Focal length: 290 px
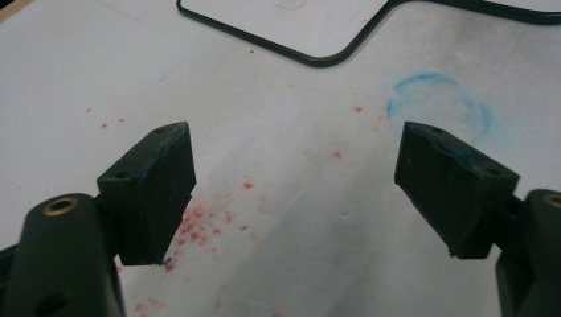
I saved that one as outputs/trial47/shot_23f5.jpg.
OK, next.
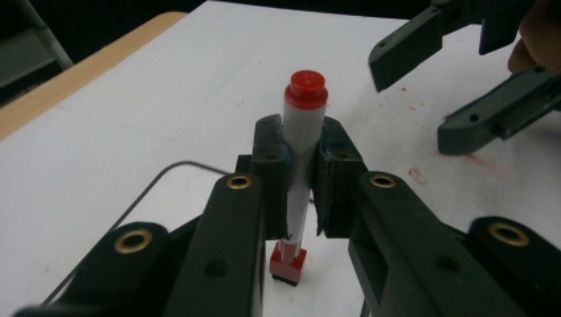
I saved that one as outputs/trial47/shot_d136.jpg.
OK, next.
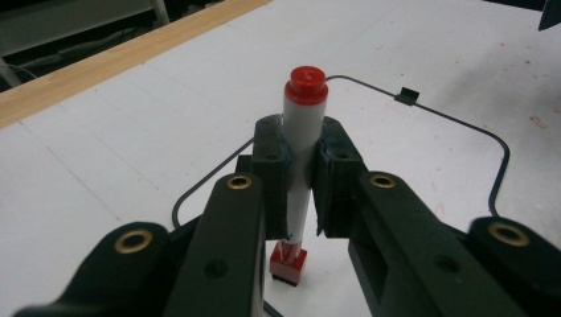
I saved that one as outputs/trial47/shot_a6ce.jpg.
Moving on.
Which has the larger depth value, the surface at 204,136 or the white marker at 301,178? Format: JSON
{"value": "surface at 204,136"}
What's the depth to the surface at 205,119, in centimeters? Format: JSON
{"value_cm": 24.3}
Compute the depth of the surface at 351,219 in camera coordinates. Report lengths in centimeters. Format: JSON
{"value_cm": 8.7}
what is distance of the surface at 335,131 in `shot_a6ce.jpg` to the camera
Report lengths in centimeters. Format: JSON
{"value_cm": 10.0}
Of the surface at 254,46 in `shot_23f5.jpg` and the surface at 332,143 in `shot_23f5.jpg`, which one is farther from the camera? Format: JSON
{"value": "surface at 254,46 in `shot_23f5.jpg`"}
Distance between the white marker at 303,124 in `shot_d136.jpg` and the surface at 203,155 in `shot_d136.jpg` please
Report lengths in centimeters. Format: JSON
{"value_cm": 15.5}
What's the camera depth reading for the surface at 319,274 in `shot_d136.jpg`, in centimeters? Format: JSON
{"value_cm": 15.4}
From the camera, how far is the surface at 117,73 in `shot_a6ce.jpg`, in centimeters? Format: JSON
{"value_cm": 31.3}
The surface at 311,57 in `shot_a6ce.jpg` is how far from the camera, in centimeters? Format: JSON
{"value_cm": 30.8}
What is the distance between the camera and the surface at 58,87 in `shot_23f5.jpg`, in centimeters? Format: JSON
{"value_cm": 21.2}
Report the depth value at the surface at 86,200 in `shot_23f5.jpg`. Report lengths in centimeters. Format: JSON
{"value_cm": 7.1}
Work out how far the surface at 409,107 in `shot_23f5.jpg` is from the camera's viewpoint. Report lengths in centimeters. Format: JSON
{"value_cm": 14.3}
